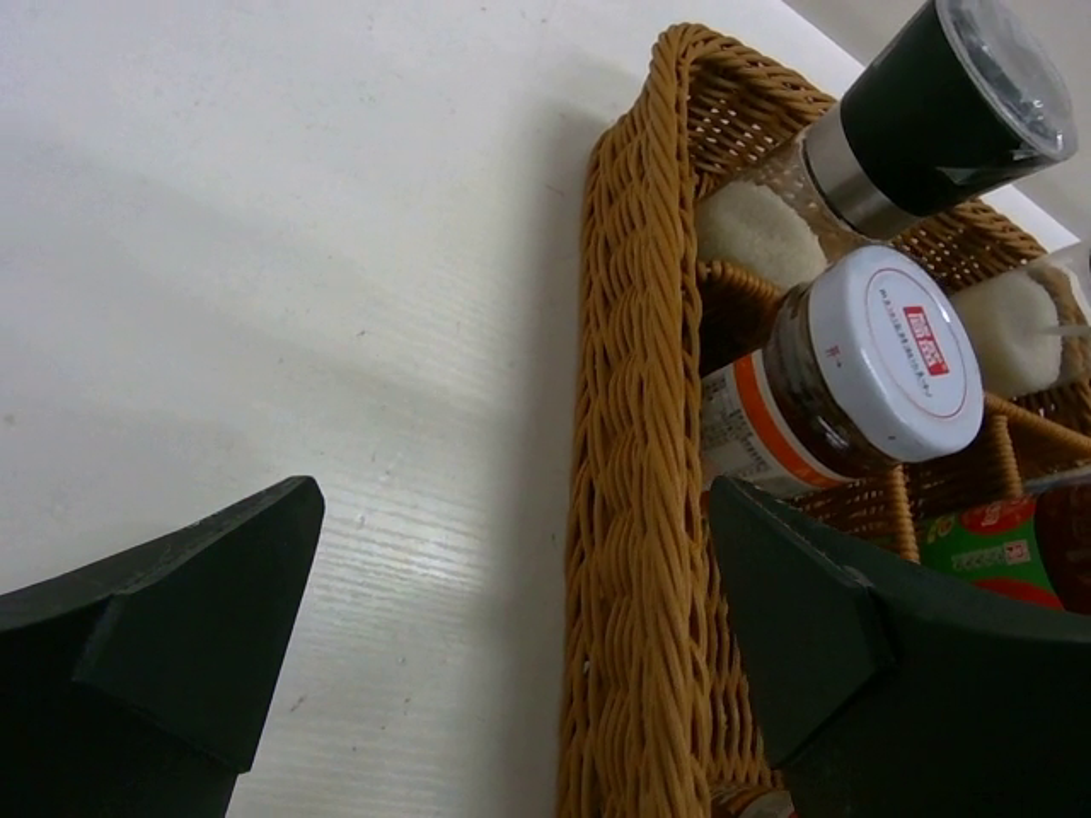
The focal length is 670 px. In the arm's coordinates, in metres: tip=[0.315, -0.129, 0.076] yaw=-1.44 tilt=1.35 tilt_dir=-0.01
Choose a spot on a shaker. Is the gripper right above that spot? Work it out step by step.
Shaker: pixel (929, 111)
Going straight down, the gripper lands at: (410, 550)
Offset right in the picture ≈ 0.095 m
Offset up in the picture ≈ 0.108 m
Picture right, in the arm's axes = (cos(yaw), sin(yaw)) = (cos(-1.44), sin(-1.44)) = (0.130, -0.991)
Picture up, in the arm's axes = (-sin(yaw), cos(yaw)) = (0.991, 0.130)
Move = offset right × picture right + offset up × picture up = 0.095 × (0.130, -0.991) + 0.108 × (0.991, 0.130) = (0.119, -0.080) m
Target = tip + move = (0.315, -0.129) + (0.119, -0.080) = (0.434, -0.209) m
Length of the move = √(0.119² + (-0.080)²) = 0.143 m
Lined up (within 0.02 m)? 0.143 ≥ 0.02, so no
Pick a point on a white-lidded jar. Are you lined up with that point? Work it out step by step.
White-lidded jar: pixel (870, 358)
Going straight down, the gripper lands at: (410, 550)
Offset right in the picture ≈ 0.078 m
Offset up in the picture ≈ 0.035 m
Picture right, in the arm's axes = (cos(yaw), sin(yaw)) = (cos(-1.44), sin(-1.44)) = (0.130, -0.991)
Picture up, in the arm's axes = (-sin(yaw), cos(yaw)) = (0.991, 0.130)
Move = offset right × picture right + offset up × picture up = 0.078 × (0.130, -0.991) + 0.035 × (0.991, 0.130) = (0.045, -0.073) m
Target = tip + move = (0.315, -0.129) + (0.045, -0.073) = (0.360, -0.202) m
Length of the move = √(0.045² + (-0.073)²) = 0.086 m
Lined up (within 0.02 m)? 0.086 ≥ 0.02, so no
